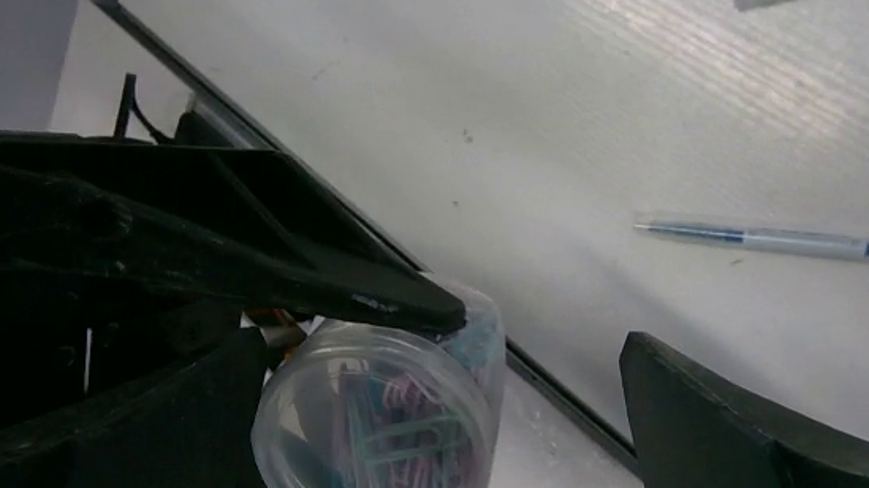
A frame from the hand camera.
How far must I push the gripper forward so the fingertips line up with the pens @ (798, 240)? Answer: 0.105 meters
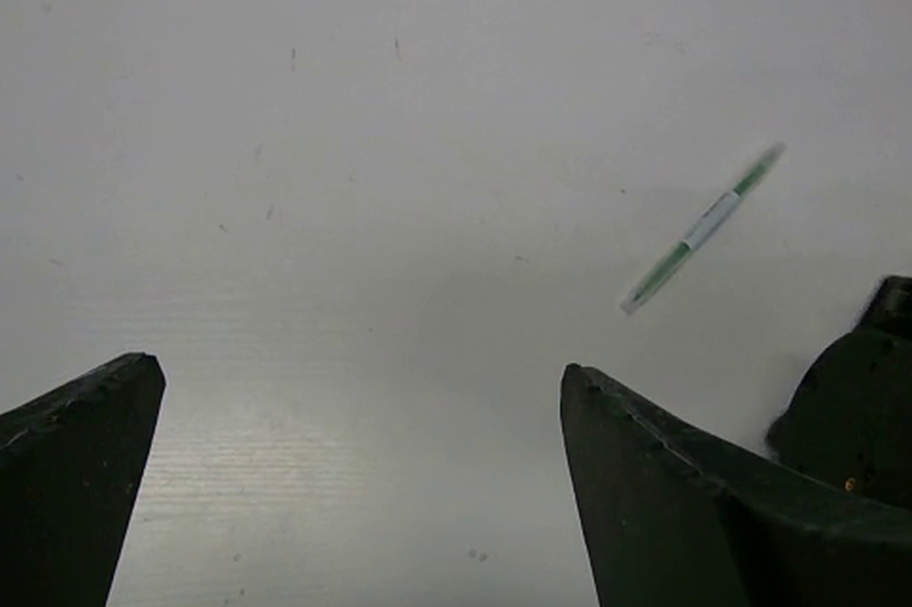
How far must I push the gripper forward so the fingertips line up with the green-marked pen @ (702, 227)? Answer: 0.222 meters
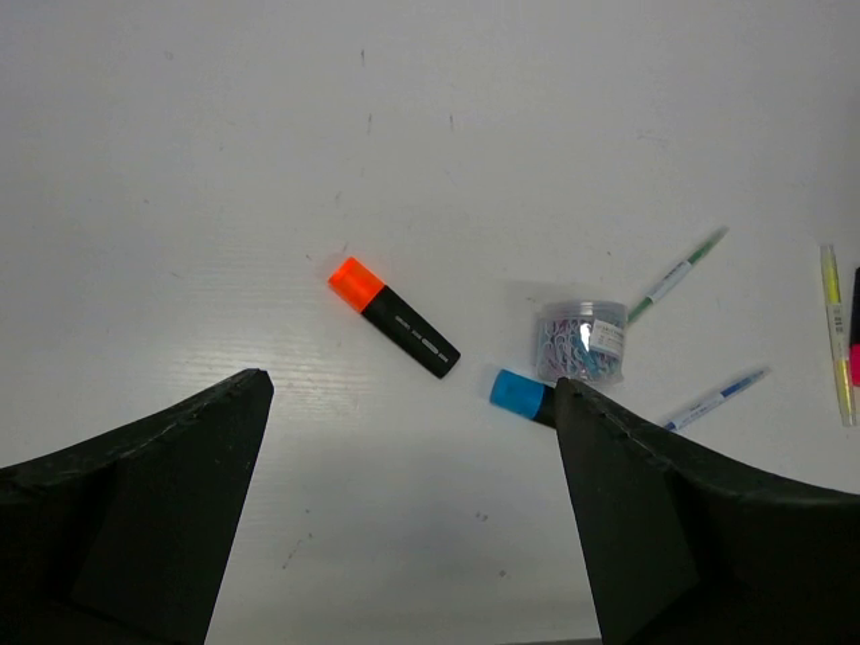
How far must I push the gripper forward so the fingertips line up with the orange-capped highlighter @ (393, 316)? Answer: 0.152 meters
